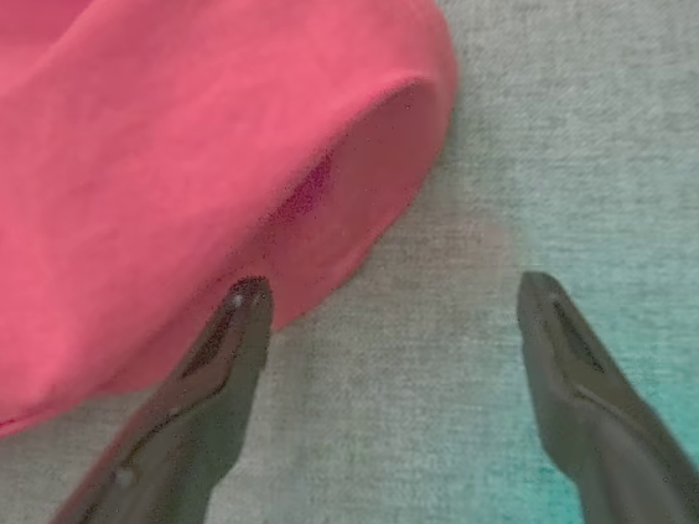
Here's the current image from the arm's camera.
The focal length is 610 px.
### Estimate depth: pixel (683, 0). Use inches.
4.6 inches

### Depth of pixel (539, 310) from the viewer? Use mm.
94 millimetres

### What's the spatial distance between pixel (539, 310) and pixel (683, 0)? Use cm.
7.6 centimetres

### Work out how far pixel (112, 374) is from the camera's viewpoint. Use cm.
11.2 centimetres

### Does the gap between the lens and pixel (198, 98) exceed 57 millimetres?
yes

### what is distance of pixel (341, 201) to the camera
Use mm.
115 millimetres

